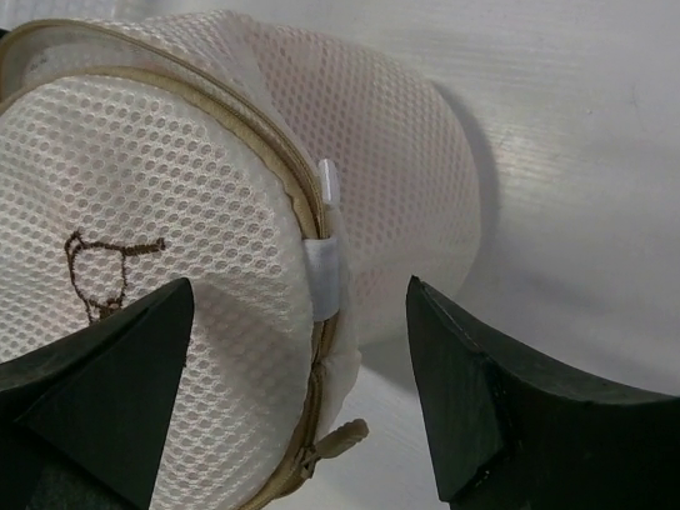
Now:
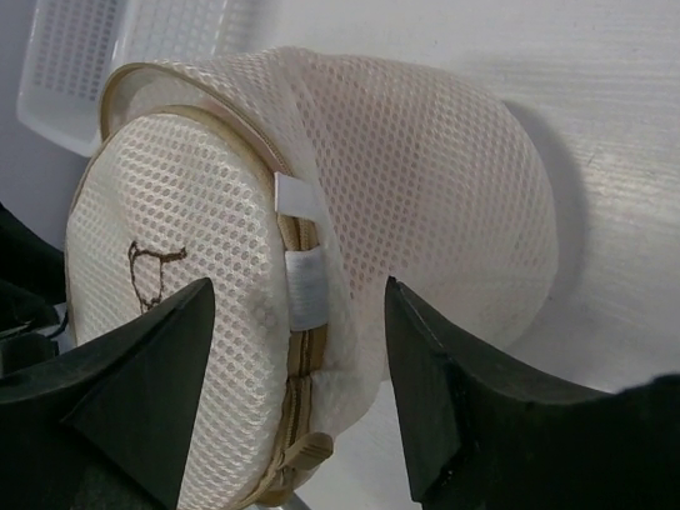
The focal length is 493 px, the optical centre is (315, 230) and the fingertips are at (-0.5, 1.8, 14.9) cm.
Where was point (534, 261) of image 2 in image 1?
[463, 240]
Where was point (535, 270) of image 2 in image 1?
[464, 248]
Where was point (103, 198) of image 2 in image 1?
[7, 177]
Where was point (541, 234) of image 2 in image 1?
[470, 214]
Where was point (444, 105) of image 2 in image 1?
[383, 86]
